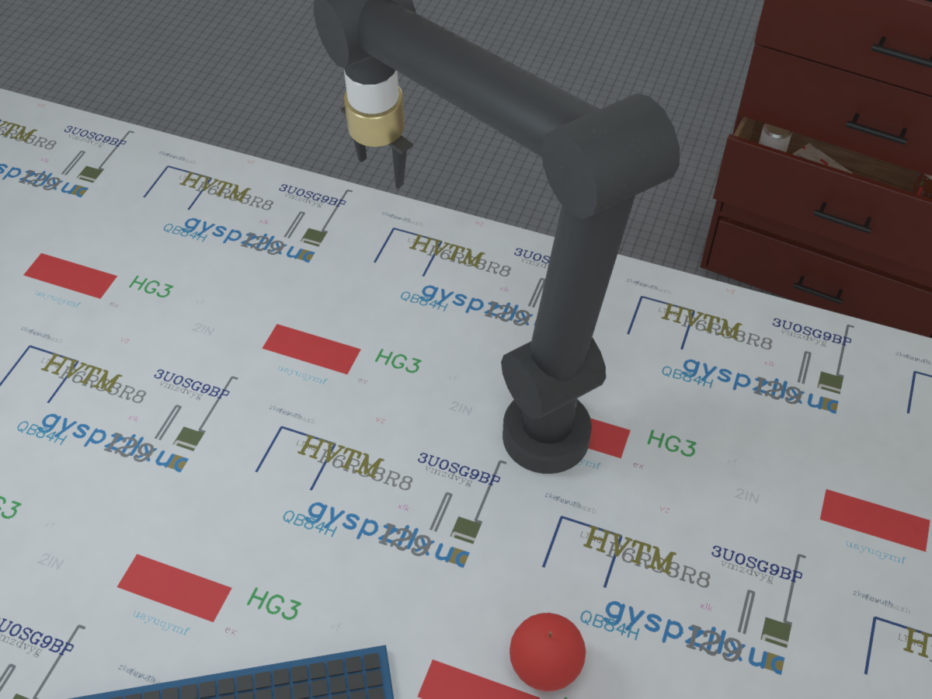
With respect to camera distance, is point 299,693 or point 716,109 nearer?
point 299,693

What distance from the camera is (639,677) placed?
122.3cm

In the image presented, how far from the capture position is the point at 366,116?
137.2cm

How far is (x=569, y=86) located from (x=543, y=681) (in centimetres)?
205.9

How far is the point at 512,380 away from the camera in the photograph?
1.30 m

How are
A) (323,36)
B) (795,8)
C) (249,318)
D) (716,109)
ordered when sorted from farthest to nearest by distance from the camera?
1. (716,109)
2. (795,8)
3. (249,318)
4. (323,36)

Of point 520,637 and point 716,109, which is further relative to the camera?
point 716,109

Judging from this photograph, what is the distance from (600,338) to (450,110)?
1.52 m

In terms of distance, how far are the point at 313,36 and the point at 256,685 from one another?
7.311ft

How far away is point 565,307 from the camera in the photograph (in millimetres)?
1142

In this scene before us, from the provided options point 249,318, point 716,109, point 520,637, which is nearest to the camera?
point 520,637

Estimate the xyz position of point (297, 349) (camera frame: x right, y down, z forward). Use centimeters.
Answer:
(-21.7, -0.1, 149.2)

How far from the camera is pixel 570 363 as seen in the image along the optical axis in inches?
48.49

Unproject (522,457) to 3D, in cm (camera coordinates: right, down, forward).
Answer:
(6.6, 12.8, 136.4)

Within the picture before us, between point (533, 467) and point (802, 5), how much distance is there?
975mm

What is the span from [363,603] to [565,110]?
591 mm

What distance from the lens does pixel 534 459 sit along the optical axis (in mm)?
1353

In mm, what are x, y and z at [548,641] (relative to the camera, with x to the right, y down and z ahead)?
(84, 296, 1169)

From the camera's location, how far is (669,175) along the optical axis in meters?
0.99

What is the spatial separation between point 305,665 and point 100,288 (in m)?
0.63

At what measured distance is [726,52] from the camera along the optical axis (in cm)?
304.4

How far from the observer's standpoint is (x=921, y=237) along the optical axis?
2.05m

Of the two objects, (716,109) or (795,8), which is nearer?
(795,8)
